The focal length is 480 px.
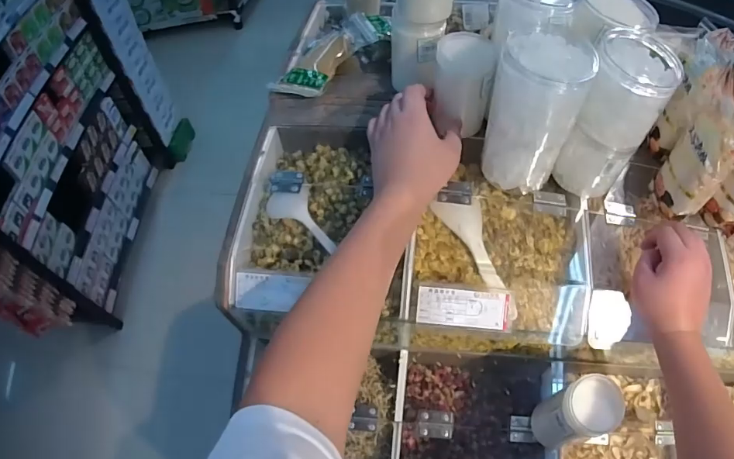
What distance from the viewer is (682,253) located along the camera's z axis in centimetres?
40.4

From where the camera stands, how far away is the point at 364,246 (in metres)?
0.420

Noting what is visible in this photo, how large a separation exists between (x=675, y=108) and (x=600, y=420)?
1.272 ft

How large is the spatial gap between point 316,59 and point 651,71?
459mm

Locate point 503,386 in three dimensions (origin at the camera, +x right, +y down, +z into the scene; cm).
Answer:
(18.0, 20.7, 58.8)

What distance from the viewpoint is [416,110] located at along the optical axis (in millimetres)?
489

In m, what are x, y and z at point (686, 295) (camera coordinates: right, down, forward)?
(0.322, 0.055, 0.403)

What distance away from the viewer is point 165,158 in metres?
2.100

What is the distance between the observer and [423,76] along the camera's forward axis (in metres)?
0.564

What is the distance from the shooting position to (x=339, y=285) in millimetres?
388

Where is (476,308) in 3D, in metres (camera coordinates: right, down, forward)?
(0.113, 0.080, 0.477)

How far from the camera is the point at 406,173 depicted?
470mm

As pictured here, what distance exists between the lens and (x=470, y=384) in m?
0.584

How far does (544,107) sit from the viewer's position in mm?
404

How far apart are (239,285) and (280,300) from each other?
0.051m

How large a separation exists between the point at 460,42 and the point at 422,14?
62mm
